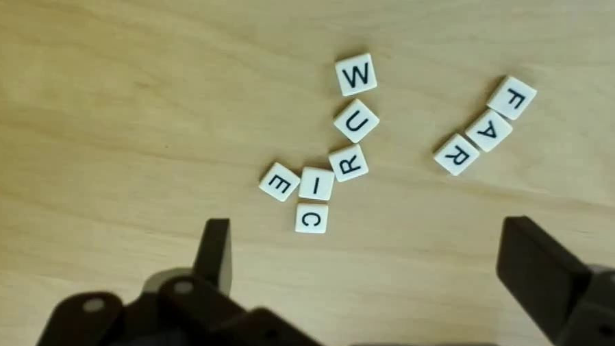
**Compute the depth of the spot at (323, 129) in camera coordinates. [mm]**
281 mm

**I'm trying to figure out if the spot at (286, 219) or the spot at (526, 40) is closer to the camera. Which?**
The spot at (526, 40)

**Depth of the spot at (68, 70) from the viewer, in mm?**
259 mm

